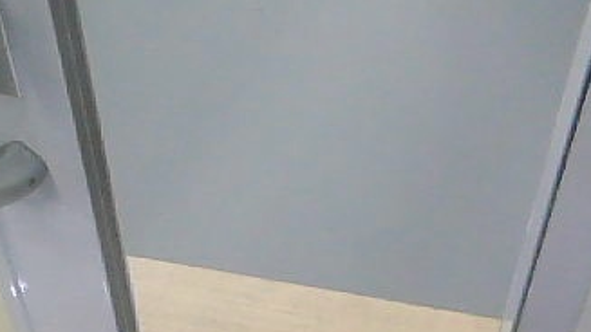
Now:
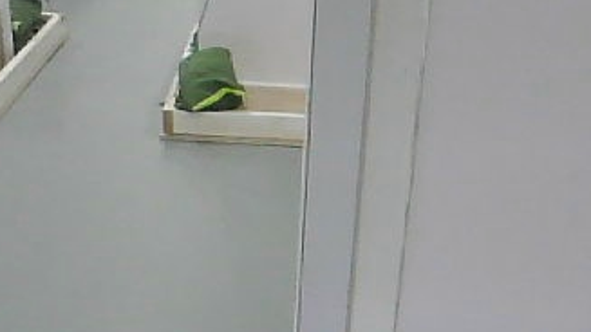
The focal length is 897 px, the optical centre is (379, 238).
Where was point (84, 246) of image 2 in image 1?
[302, 14]
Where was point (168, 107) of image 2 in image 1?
out of view
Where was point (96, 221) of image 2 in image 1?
out of view
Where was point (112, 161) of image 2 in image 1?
out of view
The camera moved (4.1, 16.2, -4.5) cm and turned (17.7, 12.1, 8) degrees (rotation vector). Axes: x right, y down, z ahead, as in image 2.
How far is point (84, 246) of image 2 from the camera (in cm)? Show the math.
Same point in image 1: (302, 14)
Lens distortion: small
Without the rotation = (302, 14) rotated by (-17.7, -12.1, -8) degrees = (97, 319)
Shift in y = 319 - 246 = 73 px
Pixels from centre = 319 - 238 = 81 px
Depth = (focal length · move down - pixels from centre · move ahead) / shift = (897 · 16.2 - 81 · (-4.5)) / 73 = (14531.4 - (-364.5)) / 73 = 14895.9 / 73 = 204.1 cm
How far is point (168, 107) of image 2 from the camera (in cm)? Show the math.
Same point in image 1: out of view, so can't triangulate
Depth ≈ 273.6 cm
